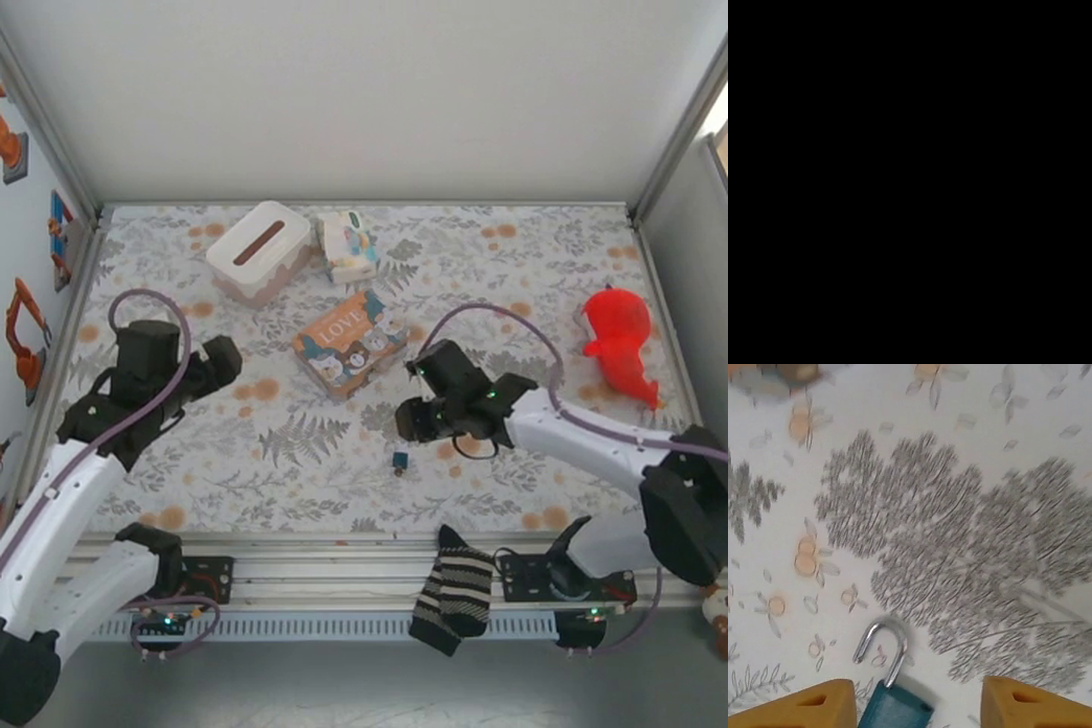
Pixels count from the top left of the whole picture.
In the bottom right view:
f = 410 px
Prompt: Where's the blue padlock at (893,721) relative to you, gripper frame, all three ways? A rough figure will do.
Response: Left by 1 cm, then down by 6 cm, then forward by 4 cm

